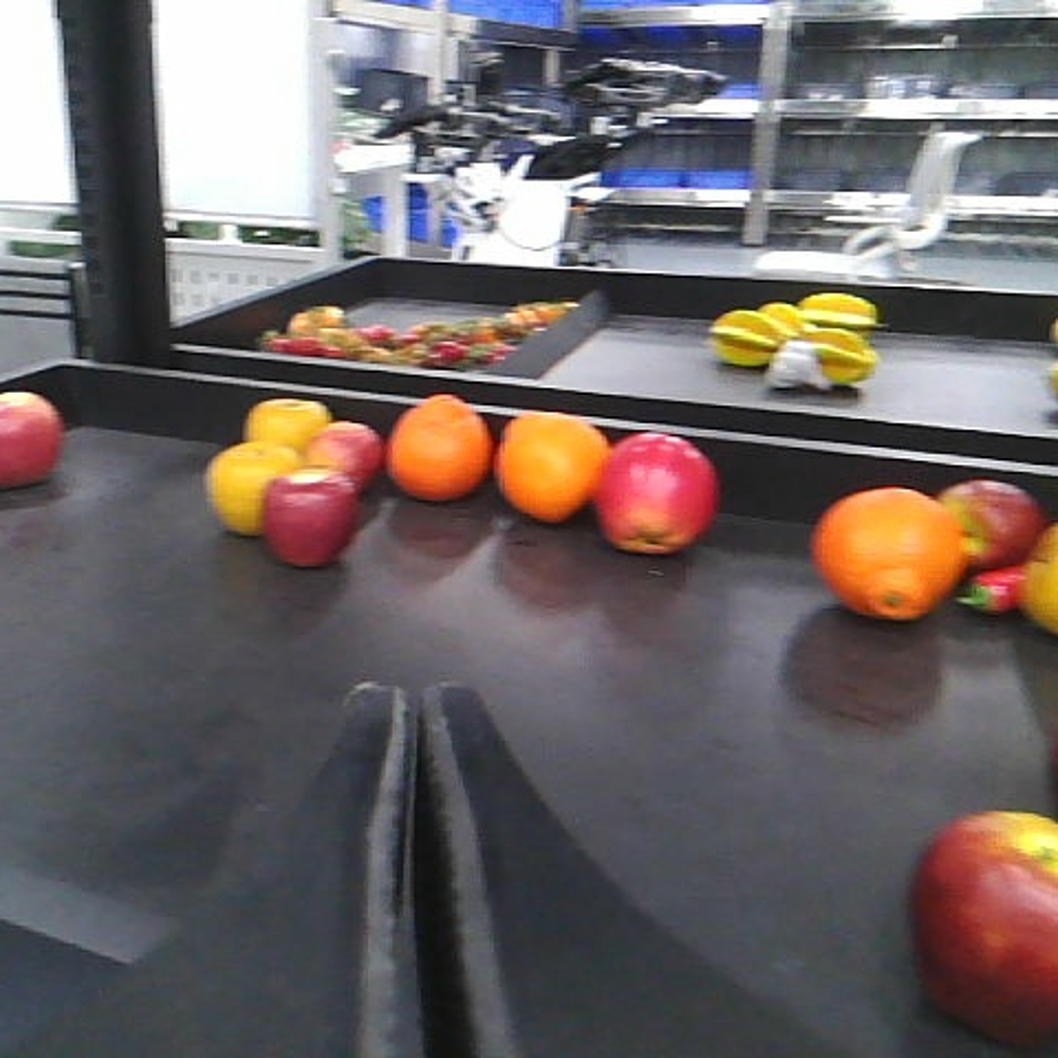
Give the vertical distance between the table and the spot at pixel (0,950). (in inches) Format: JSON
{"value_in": 2.1}
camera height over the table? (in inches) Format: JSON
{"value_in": 14.3}
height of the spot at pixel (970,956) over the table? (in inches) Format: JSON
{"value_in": 2.0}
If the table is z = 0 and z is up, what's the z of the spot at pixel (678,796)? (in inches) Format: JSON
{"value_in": 0.0}
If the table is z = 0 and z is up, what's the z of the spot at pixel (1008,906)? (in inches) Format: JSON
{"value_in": 2.9}
